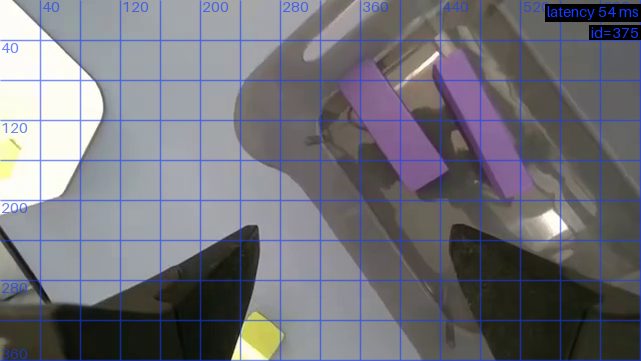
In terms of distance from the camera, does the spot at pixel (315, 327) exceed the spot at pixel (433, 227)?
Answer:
Yes.
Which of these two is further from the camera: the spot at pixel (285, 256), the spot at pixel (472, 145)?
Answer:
The spot at pixel (285, 256).
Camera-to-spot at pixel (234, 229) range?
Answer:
Approximately 24.4 centimeters.
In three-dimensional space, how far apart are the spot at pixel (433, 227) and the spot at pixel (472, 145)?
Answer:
Approximately 5.4 centimeters.
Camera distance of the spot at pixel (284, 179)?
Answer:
Approximately 22.5 centimeters.
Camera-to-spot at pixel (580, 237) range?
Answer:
Approximately 17.8 centimeters.
